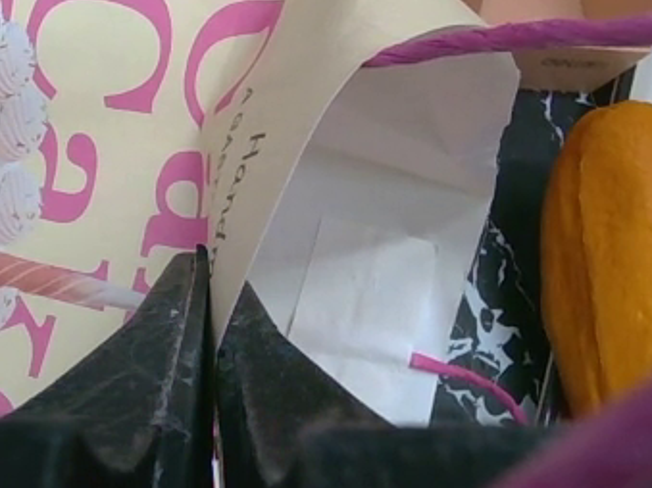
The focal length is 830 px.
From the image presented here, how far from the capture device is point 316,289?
28.9cm

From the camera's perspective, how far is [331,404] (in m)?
0.09

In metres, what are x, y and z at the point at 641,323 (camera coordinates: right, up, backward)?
(0.110, -0.028, -0.313)

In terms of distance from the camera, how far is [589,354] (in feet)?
1.06

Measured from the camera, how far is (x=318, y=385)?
93mm

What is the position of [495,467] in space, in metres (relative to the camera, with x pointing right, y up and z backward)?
(0.007, -0.009, -0.035)

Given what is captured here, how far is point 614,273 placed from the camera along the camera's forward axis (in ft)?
1.04

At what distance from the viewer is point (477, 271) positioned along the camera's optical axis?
36.1 cm

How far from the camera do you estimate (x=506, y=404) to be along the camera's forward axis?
349mm

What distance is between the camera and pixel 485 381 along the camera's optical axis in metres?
0.35

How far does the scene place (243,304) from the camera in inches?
4.79

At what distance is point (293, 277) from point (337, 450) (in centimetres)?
25.2

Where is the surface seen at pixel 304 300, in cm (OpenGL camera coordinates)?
(-0.8, -1.9, -28.9)
